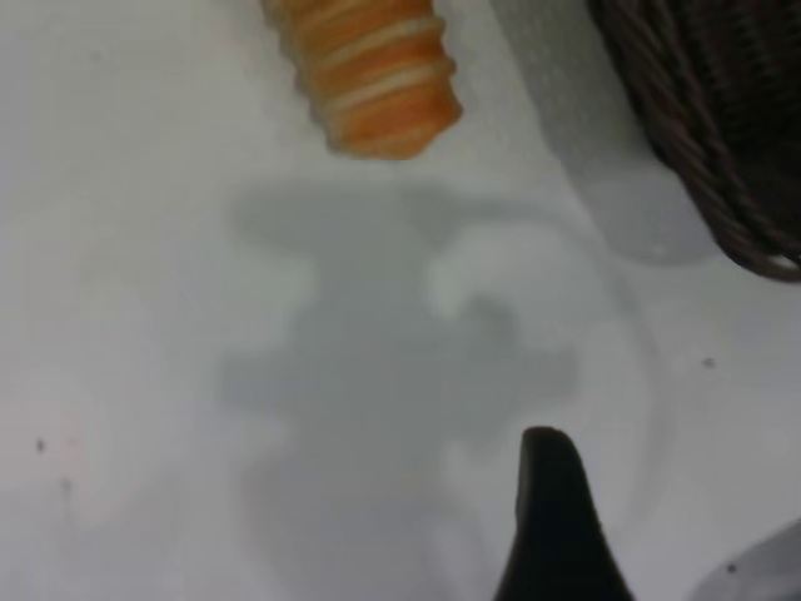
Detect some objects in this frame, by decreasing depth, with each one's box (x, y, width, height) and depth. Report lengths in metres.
- dark brown wicker basket: [588, 0, 213, 282], 0.337 m
- orange striped bread: [263, 0, 199, 159], 0.294 m

